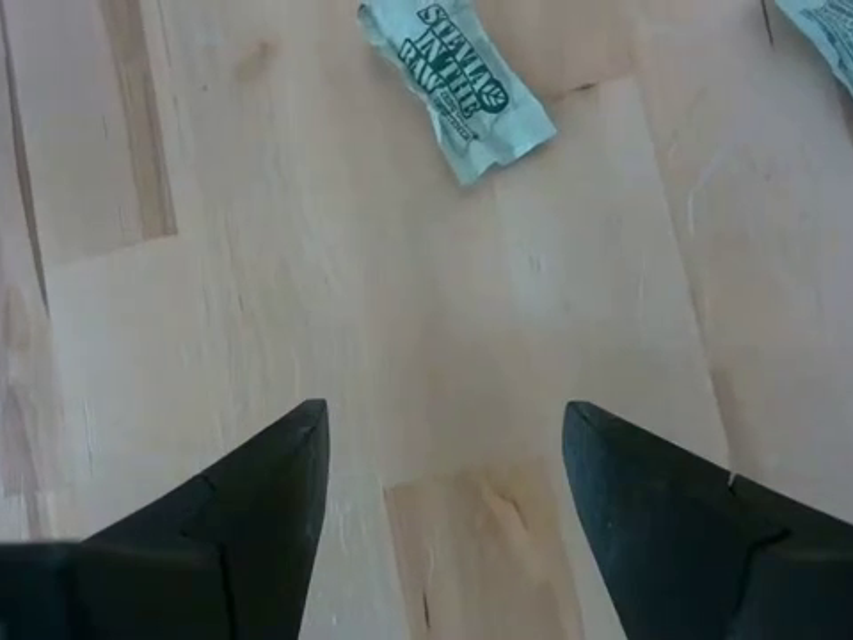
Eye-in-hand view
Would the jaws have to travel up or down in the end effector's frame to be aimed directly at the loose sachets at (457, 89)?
Move up.
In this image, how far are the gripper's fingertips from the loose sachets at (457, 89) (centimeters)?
8.8 centimeters in a straight line.
